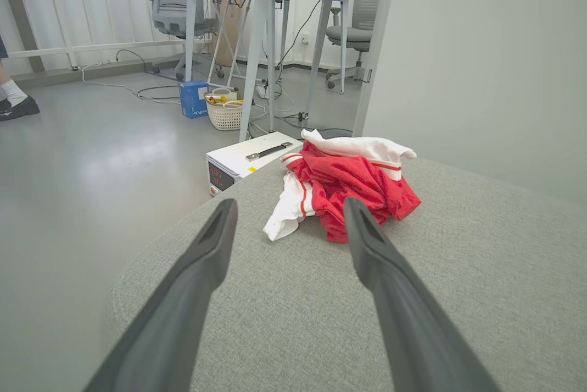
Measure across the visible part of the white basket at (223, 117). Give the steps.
Actual span ≈ 19.0 cm
Endpoints: (223, 94), (223, 130)
Apparent span = 130 − 94 = 36 px
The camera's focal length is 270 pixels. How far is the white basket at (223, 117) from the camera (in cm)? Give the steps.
Depth = focal length × actual span / apparent span = 270 × 19.0 / 36 = 142.5 cm
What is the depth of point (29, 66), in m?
2.052
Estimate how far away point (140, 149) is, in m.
1.306
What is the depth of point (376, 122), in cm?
76.7
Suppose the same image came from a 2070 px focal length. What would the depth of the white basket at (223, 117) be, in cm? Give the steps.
Depth = focal length × actual span / apparent span = 2070 × 19.0 / 36 = 1092.5 cm
